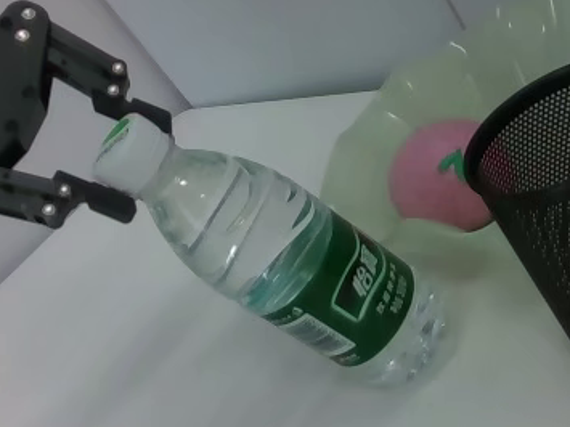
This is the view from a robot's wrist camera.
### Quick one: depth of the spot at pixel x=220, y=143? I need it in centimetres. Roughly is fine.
88 centimetres

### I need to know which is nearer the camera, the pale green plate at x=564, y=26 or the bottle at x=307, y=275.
the bottle

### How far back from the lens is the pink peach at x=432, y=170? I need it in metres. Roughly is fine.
0.51 metres

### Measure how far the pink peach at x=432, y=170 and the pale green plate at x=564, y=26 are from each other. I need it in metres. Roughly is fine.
0.13 metres

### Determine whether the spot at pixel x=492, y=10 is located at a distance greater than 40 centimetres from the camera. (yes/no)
yes

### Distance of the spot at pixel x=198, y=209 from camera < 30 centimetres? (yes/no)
no

